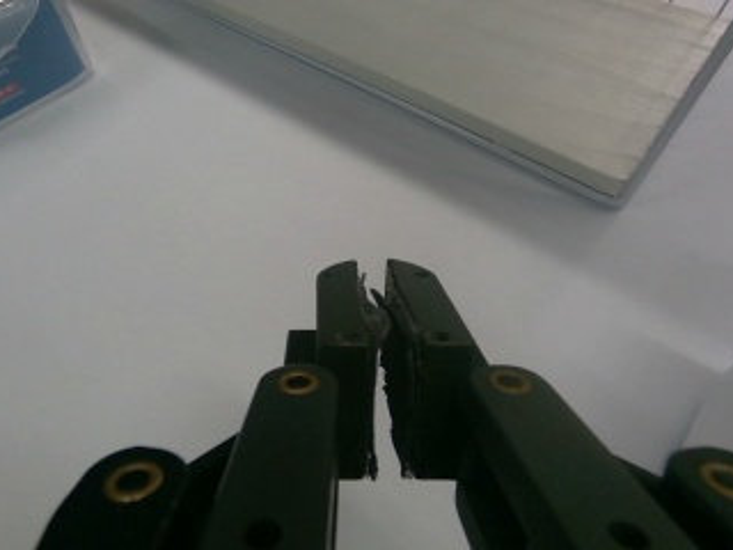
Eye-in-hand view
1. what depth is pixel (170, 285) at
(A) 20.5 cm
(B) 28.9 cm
A
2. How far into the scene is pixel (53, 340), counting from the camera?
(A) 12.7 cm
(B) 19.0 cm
B
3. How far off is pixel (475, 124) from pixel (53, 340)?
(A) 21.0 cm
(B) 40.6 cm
A
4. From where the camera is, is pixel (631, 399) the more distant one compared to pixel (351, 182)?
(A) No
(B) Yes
A
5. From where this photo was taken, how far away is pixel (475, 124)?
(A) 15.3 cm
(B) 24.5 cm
B
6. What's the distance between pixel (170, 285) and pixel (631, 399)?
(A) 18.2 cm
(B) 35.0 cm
A
